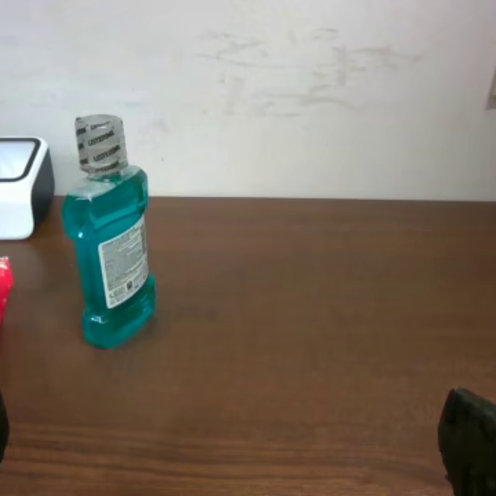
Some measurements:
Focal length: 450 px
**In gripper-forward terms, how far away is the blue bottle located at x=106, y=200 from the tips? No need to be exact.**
Something like 21cm.

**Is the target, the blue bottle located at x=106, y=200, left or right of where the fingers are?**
From what I can see, left.

